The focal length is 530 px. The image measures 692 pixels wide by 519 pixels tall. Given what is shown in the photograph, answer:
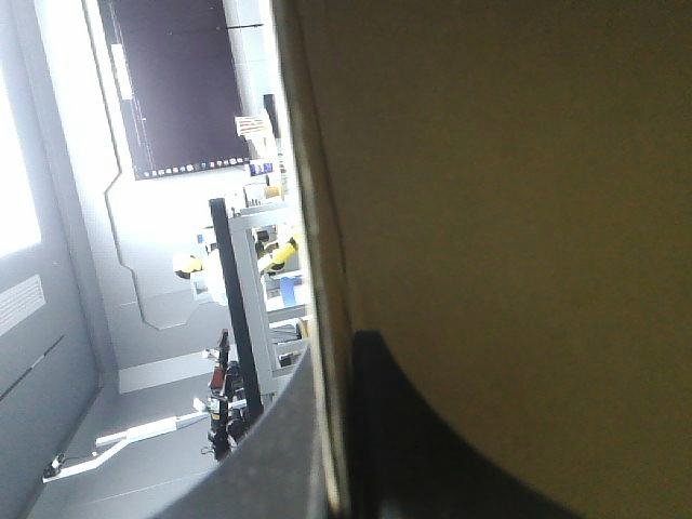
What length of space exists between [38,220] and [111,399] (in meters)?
1.697

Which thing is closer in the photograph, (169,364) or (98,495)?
(98,495)

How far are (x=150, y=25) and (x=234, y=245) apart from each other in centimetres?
302.4

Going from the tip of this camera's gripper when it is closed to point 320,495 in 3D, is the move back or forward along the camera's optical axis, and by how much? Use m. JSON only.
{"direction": "back", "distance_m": 0.057}

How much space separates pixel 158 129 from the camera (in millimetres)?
4344

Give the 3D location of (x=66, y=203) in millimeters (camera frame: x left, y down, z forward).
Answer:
(2192, -233, 4299)

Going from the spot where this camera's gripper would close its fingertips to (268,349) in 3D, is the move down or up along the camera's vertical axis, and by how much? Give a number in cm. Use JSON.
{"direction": "down", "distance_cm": 40.4}

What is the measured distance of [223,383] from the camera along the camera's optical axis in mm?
2037

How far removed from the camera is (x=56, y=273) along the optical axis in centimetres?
421.1

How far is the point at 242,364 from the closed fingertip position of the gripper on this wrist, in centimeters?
194.3

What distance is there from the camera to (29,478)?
12.273 ft

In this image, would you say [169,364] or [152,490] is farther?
[169,364]

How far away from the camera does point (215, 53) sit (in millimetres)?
4325

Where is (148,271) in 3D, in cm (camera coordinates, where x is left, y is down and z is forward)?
(165.7, 33.5, 461.3)

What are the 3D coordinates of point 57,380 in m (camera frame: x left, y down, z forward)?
(2.174, 1.129, 4.141)

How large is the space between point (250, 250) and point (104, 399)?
3.542 m

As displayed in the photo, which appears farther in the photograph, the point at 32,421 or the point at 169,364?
the point at 169,364

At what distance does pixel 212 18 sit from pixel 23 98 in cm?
151.5

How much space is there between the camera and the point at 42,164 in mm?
4113

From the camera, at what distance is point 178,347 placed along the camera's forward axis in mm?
4820

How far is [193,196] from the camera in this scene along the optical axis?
456.2 cm

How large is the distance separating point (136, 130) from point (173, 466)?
2.623 metres

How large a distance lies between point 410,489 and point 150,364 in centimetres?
514.4

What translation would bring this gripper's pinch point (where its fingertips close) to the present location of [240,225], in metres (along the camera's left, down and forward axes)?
(0.353, -0.058, 1.737)

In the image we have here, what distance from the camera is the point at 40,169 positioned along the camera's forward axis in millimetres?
4077
